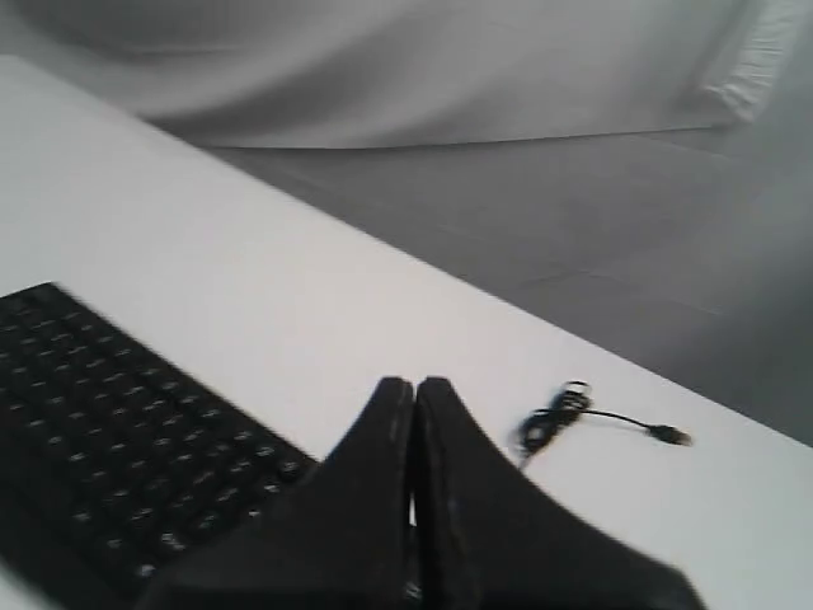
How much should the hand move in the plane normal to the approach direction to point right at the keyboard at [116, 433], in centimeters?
The gripper should go 17.0 centimeters left and 14.1 centimeters down.
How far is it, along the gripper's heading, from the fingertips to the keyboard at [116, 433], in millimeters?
Estimated 218 millimeters.
